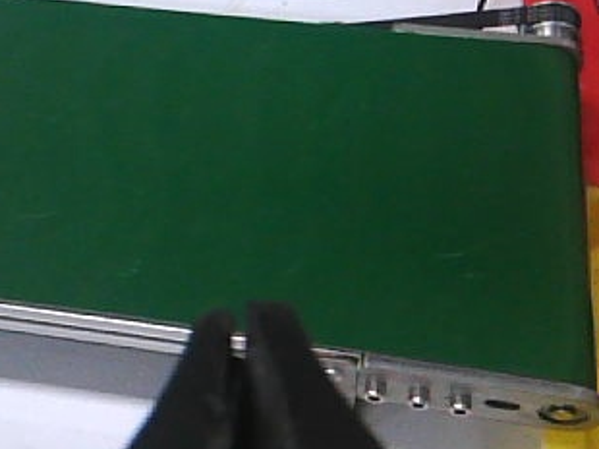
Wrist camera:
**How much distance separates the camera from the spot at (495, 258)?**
I'd say 35 cm.

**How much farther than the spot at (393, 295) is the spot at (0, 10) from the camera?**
Estimated 7 cm.

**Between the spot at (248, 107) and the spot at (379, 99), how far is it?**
Looks like 5 cm.

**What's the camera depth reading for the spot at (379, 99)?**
About 39 cm.

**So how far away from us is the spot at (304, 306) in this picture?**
34 cm.

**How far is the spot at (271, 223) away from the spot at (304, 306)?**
The distance is about 4 cm.

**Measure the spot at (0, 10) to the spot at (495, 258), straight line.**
That's roughly 23 cm.

